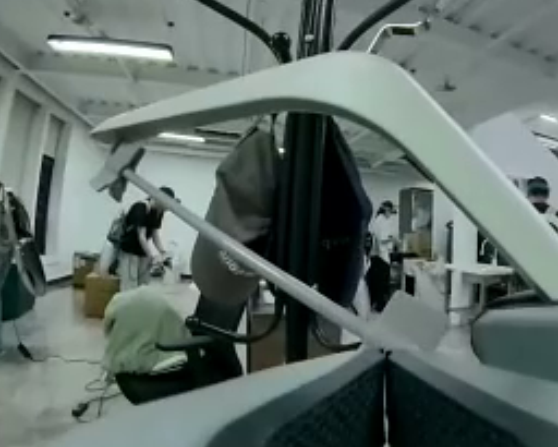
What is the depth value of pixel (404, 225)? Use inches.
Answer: Around 167.7 inches.
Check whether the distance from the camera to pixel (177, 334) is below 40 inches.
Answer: No.
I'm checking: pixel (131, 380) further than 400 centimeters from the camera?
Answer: No.
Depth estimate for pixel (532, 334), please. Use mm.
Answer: 84 millimeters or so.
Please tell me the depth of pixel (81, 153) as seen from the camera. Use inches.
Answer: Roughly 180.1 inches.
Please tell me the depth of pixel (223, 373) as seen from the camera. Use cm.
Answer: Looks like 169.8 centimeters.
